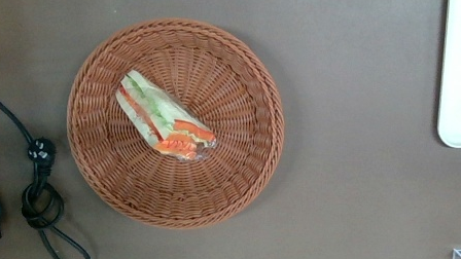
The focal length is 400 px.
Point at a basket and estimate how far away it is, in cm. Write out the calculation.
Position in the image: (192, 59)
Edges: (67, 123), (283, 123)
Size in the image = 283 - 67 = 216 px
Actual size ~ 29.0 cm
Depth = focal length * actual size / size in the image = 400 * 29.0 / 216 = 53.7 cm
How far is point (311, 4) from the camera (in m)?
0.56
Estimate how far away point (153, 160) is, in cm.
59.1
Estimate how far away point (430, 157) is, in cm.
62.1
